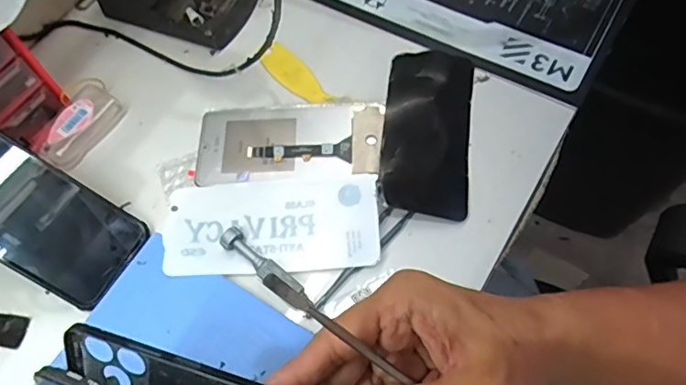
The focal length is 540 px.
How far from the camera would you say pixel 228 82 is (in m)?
0.493

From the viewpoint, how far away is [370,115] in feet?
1.482

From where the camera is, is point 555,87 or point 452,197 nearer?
point 452,197

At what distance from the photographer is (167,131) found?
0.480 meters

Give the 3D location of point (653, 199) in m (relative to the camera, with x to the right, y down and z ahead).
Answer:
(0.570, 0.013, 0.993)

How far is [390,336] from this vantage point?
0.887 feet

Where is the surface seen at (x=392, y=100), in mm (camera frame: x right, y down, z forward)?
(42, -78, 459)

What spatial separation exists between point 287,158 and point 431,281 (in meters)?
0.207

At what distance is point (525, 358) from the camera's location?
248mm

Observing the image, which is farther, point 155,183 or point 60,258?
point 155,183

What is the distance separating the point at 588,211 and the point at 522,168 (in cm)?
75.1

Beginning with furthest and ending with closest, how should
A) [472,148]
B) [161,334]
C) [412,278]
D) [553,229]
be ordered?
[553,229]
[472,148]
[161,334]
[412,278]

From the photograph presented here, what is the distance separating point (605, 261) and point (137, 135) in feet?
3.463

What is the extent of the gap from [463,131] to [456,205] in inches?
2.83

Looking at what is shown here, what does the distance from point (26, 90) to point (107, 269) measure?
177 millimetres

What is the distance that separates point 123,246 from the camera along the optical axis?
0.423 metres

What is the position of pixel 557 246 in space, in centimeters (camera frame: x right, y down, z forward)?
(48.1, 12.1, 121.5)

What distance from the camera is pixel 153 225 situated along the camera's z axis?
0.432 meters

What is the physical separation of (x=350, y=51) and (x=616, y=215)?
0.807 m

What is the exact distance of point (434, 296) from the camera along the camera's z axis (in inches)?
10.36

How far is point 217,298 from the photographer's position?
403mm

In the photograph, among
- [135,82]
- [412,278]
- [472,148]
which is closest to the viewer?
[412,278]

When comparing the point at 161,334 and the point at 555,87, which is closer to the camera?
the point at 161,334
